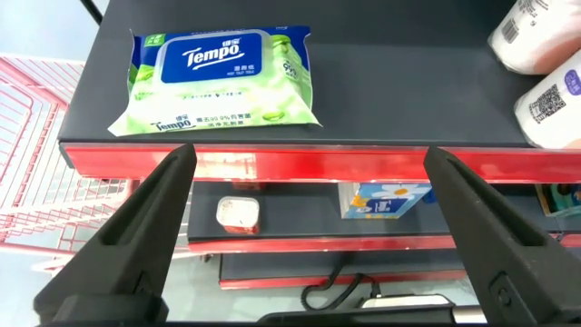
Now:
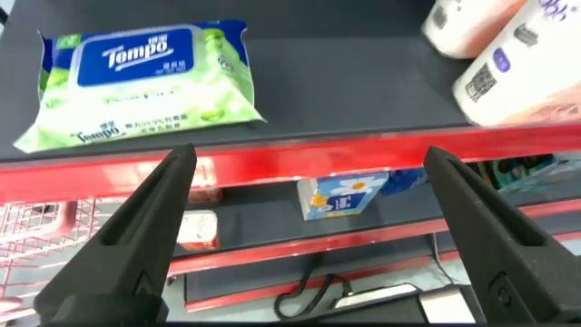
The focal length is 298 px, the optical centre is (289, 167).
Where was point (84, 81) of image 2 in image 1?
[167, 77]
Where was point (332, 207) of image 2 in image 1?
[371, 209]
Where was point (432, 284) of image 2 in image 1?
[467, 300]
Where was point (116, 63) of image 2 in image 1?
[194, 62]
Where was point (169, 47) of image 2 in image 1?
[240, 51]
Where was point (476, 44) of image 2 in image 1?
[547, 61]
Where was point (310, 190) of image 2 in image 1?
[351, 190]
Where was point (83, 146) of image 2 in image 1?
[159, 134]
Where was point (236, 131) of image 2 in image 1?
[292, 131]
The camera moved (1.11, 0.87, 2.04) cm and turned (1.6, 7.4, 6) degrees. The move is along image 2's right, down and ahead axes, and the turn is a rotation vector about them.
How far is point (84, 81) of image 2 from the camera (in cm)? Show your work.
Same point in image 1: (167, 77)
Lens distortion: small
Without the rotation = (167, 77) rotated by (-1.6, -7.4, -6) degrees = (111, 96)
Disparity in x = 111 - 84 = 27 px
Pixels from centre = 111 - 289 = -178 px
Depth = (focal length * move right - pixels from centre * move ahead) / disparity = (298 * 1.11 - (-178) * 2.04) / 27 = (330.78 - (-363.12)) / 27 = 693.9 / 27 = 25.7 cm
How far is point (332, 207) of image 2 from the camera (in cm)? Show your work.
Same point in image 1: (371, 209)
Lens distortion: small
Without the rotation = (371, 209) rotated by (-1.6, -7.4, -6) degrees = (335, 210)
Disparity in x = 335 - 332 = 3 px, too small to triangulate
Depth ≈ 67.7 cm
